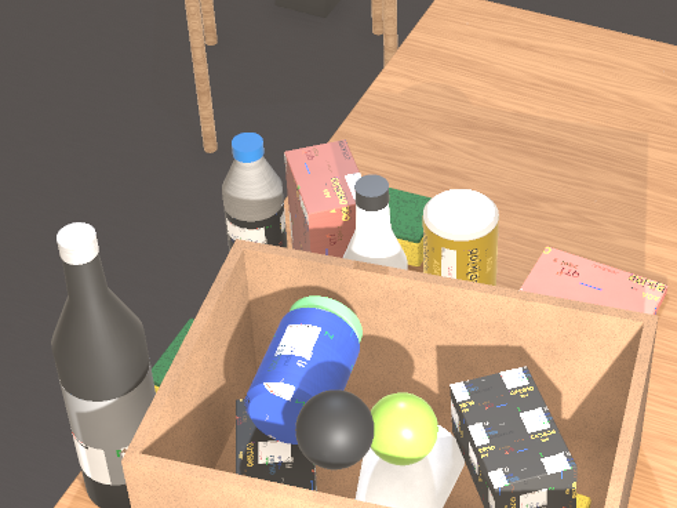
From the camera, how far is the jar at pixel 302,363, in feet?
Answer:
4.2
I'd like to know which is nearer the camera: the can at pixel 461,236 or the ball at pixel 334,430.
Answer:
ball
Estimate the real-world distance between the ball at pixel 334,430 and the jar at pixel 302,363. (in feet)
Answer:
0.3
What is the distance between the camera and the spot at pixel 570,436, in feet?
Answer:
4.6
